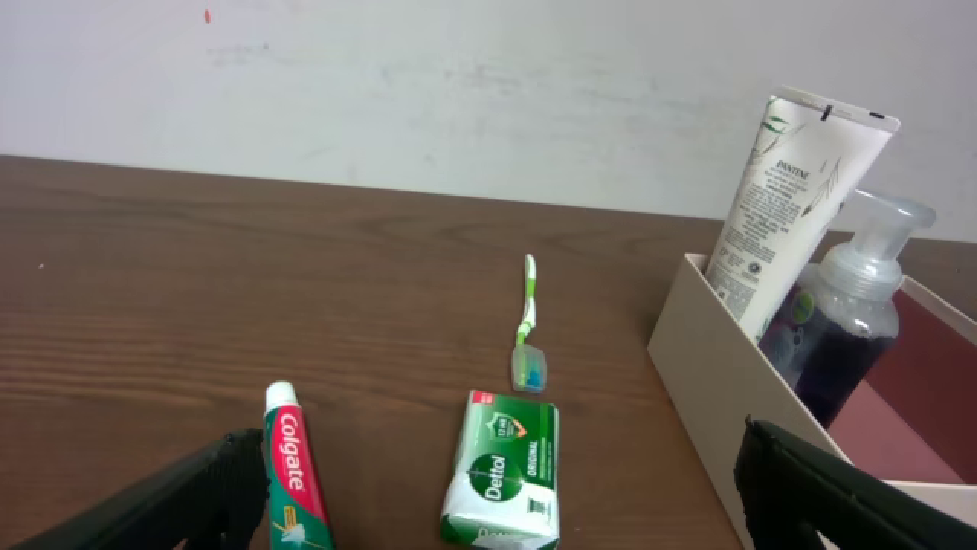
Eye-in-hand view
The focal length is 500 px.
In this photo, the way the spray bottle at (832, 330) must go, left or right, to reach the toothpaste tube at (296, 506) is left.
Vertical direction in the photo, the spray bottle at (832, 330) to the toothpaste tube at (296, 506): down.
